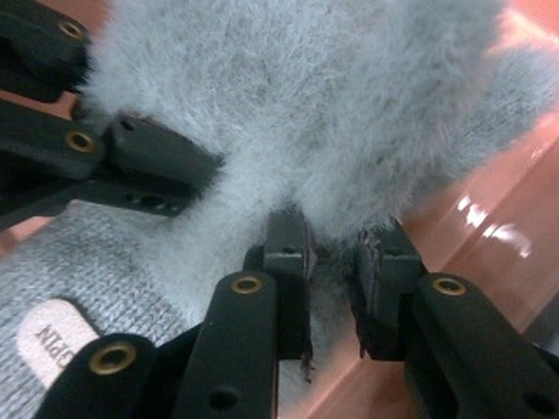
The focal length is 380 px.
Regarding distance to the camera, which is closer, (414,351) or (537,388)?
(537,388)

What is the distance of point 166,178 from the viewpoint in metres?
0.090

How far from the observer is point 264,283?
2.70 inches

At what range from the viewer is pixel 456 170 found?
9.8 cm

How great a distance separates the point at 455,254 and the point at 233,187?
0.097 meters

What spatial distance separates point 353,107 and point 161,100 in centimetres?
5.4

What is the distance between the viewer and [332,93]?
0.284ft

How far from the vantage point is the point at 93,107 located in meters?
0.097

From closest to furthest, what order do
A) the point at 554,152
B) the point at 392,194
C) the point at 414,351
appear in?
the point at 414,351, the point at 392,194, the point at 554,152

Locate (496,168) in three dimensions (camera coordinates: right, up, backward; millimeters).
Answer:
(88, 17, -151)

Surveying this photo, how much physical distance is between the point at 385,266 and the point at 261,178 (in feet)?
0.121

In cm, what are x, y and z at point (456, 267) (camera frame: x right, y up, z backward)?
(6.9, -2.3, -14.6)

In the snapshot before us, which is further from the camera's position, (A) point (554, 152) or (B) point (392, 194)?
(A) point (554, 152)

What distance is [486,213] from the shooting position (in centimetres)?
14.9

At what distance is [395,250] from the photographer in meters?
0.075

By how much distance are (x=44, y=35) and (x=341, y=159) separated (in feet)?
0.244

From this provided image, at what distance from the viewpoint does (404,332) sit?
0.244 feet
